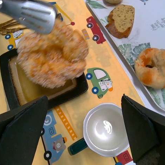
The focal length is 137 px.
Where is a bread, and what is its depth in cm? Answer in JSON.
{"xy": [52, 57], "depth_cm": 24.4}
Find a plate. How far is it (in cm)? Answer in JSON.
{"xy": [6, 89], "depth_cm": 33.9}
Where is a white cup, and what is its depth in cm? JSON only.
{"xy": [107, 128], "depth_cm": 31.4}
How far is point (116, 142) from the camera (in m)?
0.240
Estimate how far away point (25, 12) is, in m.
0.221
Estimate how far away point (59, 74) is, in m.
0.237
